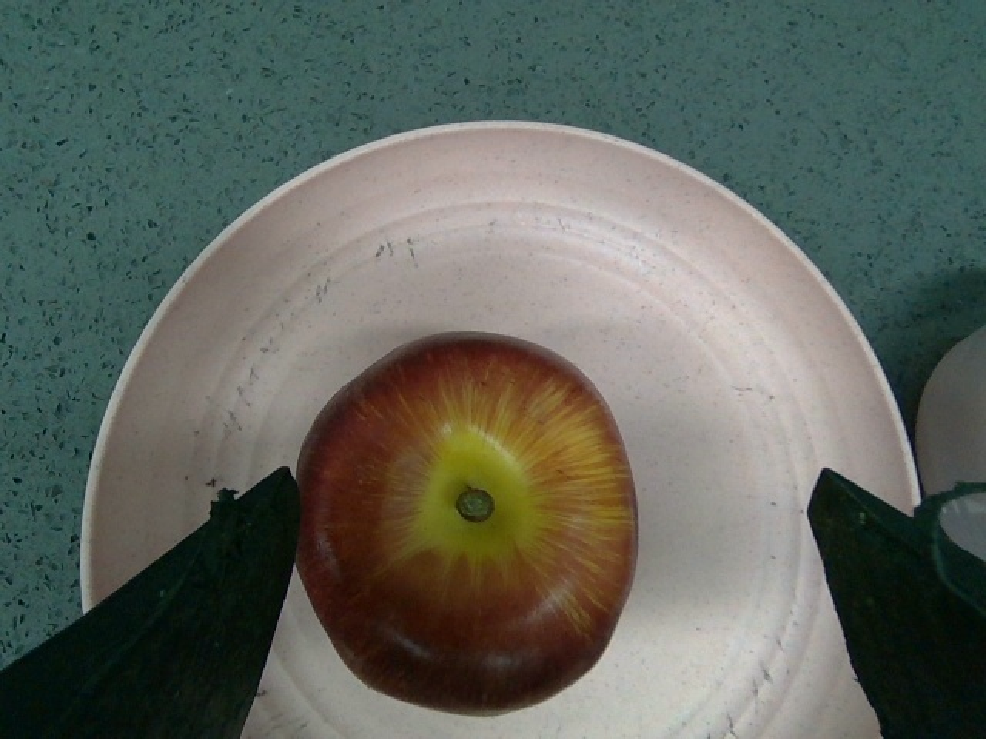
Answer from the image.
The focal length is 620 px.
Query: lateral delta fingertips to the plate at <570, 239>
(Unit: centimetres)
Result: right 1.5 cm
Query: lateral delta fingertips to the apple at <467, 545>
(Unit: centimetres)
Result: left 1.5 cm
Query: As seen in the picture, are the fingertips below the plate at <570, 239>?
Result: yes
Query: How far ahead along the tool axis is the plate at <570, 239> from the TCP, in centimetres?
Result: around 11.6 cm
